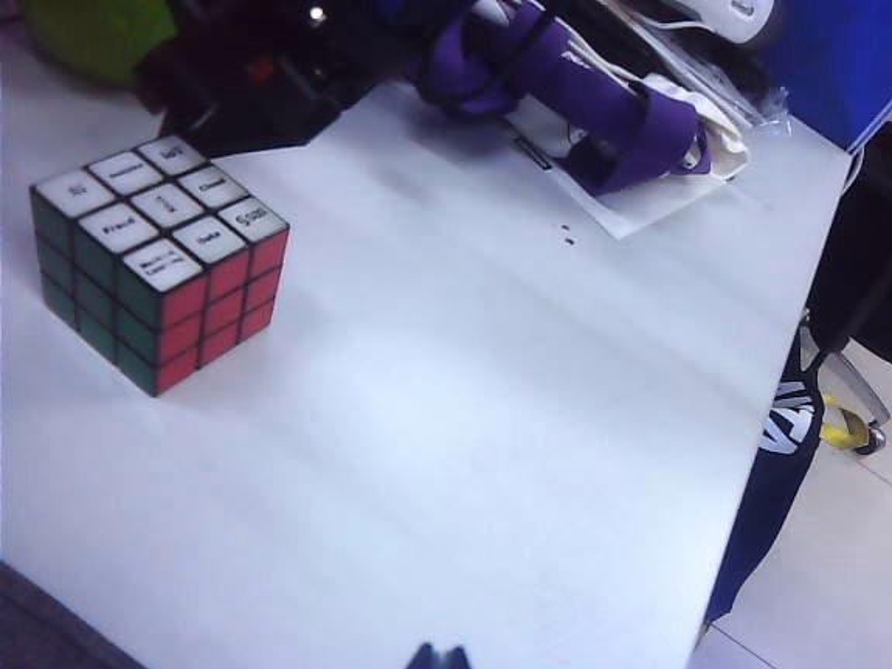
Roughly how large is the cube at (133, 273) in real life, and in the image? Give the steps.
Actual size ≈ 7.6 cm
Edge pixels: (80, 334), (223, 173)
Size in the image = √((223 - 80)² + (334 - 173)²) = 215 px
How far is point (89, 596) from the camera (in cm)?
20.8
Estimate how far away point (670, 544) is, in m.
0.304
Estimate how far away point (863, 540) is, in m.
1.531
